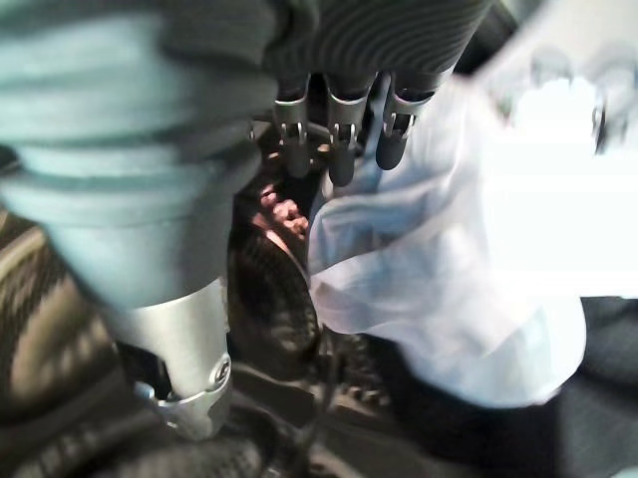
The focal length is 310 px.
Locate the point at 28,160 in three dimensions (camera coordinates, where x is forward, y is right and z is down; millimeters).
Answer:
(48, -42, -14)

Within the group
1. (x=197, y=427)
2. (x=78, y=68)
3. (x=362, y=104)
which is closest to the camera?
(x=78, y=68)

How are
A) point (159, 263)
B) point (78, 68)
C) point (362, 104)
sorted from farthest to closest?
point (362, 104)
point (159, 263)
point (78, 68)

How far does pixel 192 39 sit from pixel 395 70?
0.054m

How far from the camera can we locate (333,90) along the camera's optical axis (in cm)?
12.5

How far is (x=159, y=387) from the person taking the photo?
0.075 metres

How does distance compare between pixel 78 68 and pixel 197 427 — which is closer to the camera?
pixel 78 68

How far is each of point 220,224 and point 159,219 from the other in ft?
0.041

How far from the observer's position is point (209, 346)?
76 mm

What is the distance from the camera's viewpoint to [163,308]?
0.217 ft

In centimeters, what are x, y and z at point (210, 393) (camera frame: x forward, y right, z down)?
(8.0, -2.4, 3.6)

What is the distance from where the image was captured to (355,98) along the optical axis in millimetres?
126

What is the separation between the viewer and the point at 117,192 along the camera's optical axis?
4.9cm

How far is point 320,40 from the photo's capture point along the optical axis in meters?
0.062

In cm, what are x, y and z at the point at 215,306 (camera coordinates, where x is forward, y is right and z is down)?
(7.4, -2.1, 1.2)

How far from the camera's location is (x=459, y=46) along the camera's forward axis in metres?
0.073

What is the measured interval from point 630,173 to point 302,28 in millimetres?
228

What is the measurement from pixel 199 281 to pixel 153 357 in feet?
0.071

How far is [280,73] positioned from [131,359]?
0.240ft

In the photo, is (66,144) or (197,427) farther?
(197,427)

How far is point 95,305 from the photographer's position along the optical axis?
6.6 cm

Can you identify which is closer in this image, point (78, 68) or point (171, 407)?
point (78, 68)
